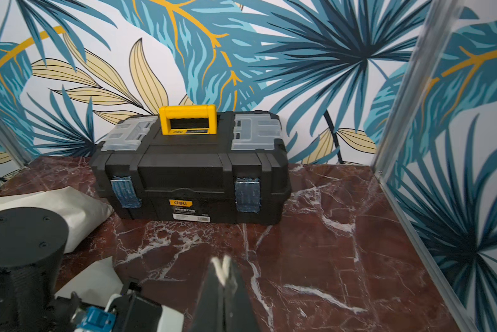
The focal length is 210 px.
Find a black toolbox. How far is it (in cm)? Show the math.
Position in the image: (192, 174)
Endpoints: (91, 159), (287, 167)
Apparent size = sqrt((287 - 91)^2 + (167 - 159)^2) = 196 px
Physical size ≈ 39.1 cm
Depth = focal length * physical size / apparent size = 210 * 39.1 / 196 = 41.9 cm
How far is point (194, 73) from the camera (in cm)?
55.2
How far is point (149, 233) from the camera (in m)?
0.496
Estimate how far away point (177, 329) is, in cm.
14.5
